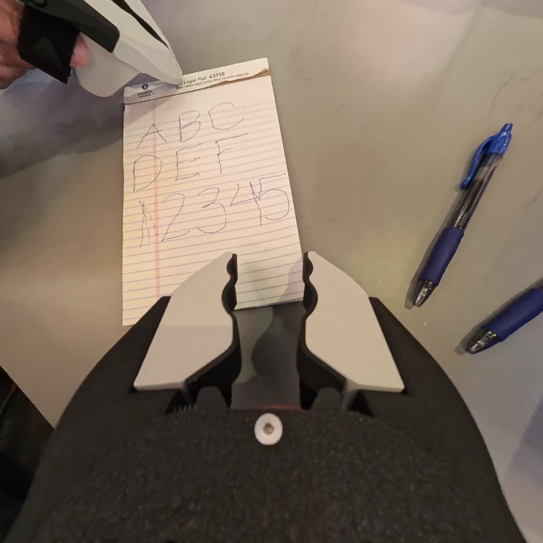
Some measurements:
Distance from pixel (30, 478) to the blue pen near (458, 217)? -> 40.4 cm
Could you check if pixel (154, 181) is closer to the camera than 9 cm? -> No
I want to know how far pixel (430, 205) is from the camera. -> 15.5 cm
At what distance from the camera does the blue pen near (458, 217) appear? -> 14.3 cm
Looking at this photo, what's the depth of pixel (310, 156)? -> 17.2 cm
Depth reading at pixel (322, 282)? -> 10.0 cm
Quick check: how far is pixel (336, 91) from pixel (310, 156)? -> 6.2 cm
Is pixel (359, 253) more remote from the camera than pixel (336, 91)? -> No
